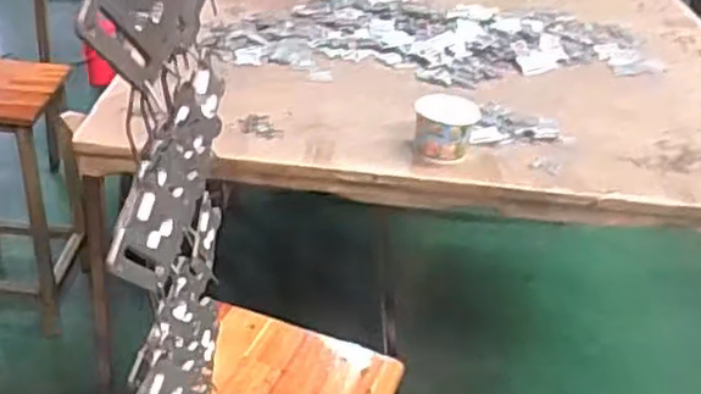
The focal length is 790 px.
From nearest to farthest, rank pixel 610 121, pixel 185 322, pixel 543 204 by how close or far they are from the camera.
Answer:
pixel 185 322
pixel 543 204
pixel 610 121

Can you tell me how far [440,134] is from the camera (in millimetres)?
1273

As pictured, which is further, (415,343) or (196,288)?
(415,343)

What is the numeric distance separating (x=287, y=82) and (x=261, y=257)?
2.968ft

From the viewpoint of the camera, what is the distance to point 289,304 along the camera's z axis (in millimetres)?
2295

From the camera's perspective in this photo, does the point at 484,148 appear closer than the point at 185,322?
No

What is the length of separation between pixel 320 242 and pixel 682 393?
947mm

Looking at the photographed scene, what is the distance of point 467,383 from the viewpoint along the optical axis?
1.902 metres

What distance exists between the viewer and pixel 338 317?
227.0cm

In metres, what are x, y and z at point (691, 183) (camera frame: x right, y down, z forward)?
(0.508, -0.020, 1.332)

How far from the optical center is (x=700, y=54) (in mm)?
1797

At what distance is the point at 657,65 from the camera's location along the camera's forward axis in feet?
5.617

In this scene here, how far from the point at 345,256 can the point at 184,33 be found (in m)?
1.951

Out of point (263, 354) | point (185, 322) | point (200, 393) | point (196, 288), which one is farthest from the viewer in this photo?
point (263, 354)

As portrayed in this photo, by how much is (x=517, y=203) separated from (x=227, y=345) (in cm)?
49.2

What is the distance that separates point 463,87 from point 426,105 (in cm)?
30.6

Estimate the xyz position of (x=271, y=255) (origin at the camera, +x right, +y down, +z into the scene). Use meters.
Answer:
(-0.236, 0.169, 2.291)

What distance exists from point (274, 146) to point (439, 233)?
4.540 feet

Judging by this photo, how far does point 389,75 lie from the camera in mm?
1544

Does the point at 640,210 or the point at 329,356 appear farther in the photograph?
the point at 640,210

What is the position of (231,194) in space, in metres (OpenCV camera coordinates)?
(-0.342, -0.008, 2.212)

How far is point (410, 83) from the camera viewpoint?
150.6cm

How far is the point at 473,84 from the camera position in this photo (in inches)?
62.14
